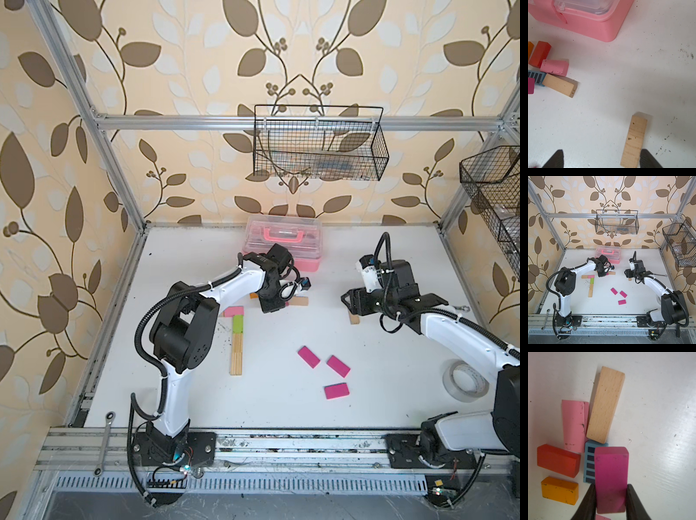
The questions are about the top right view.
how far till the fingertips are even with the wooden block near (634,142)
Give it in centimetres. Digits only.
7.3
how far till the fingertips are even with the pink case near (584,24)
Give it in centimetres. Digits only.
20.4
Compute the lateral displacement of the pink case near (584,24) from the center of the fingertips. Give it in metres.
left by 0.033
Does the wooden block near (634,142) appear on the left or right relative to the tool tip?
right
